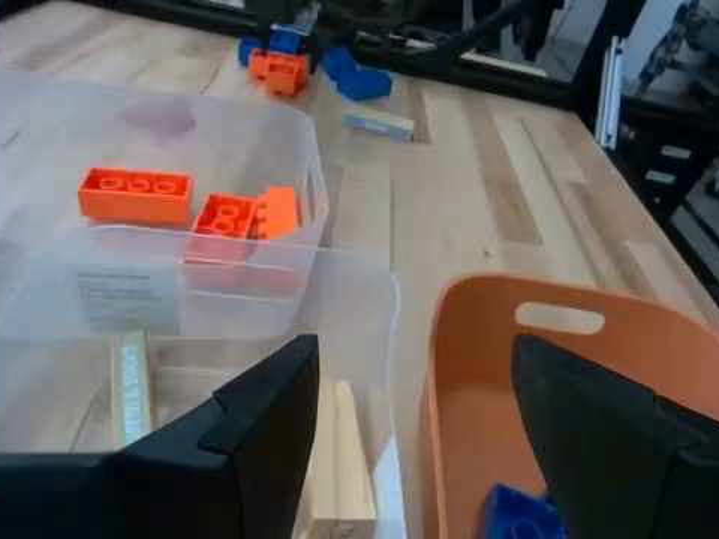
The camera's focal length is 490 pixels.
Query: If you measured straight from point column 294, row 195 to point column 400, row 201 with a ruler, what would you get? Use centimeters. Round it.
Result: ~12cm
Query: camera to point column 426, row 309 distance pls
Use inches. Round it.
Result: 12in.
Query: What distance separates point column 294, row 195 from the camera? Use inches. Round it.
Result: Estimated at 13in.
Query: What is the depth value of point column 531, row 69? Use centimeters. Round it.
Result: 73cm or so.
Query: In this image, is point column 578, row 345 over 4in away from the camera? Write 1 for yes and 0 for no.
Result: 1
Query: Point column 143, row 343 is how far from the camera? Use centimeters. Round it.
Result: 22cm.
